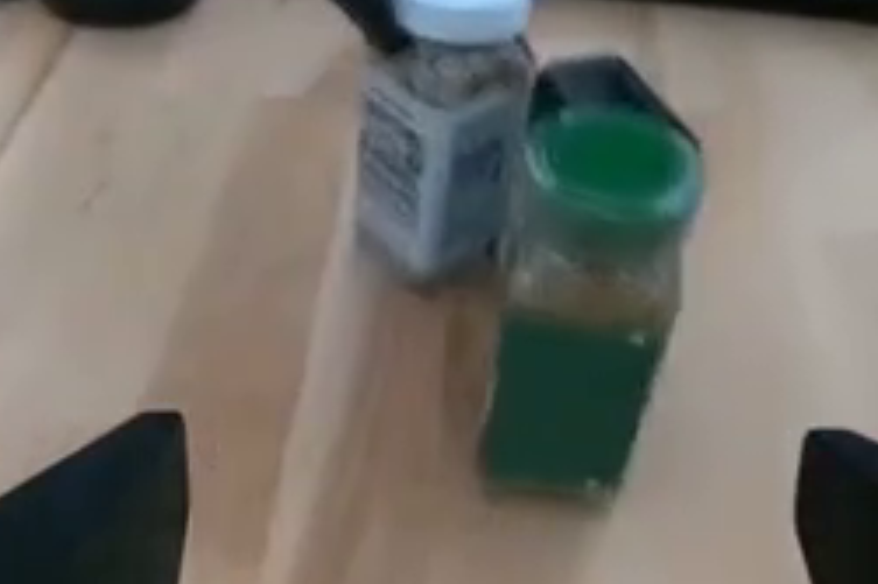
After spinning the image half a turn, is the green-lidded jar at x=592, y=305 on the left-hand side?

yes

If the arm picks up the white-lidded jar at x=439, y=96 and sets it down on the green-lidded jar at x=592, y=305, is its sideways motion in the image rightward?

yes

